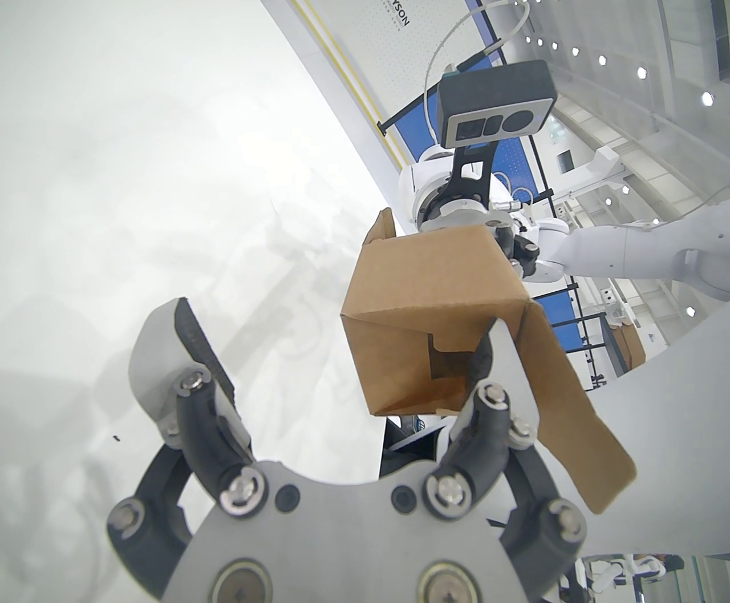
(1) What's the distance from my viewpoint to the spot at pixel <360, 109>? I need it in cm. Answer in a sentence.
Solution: The spot at pixel <360, 109> appears at a camera distance of 253.5 cm.
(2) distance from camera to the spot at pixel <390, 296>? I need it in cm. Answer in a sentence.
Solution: The depth of the spot at pixel <390, 296> is 13.0 cm.
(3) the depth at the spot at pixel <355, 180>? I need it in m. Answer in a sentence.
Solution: The spot at pixel <355, 180> is at a depth of 0.532 m.
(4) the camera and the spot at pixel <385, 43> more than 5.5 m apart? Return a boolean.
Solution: false
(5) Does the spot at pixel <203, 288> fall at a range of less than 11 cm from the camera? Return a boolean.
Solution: false
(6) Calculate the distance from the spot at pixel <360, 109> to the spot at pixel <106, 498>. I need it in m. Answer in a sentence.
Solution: The vector from the spot at pixel <360, 109> to the spot at pixel <106, 498> has a length of 3.115 m.
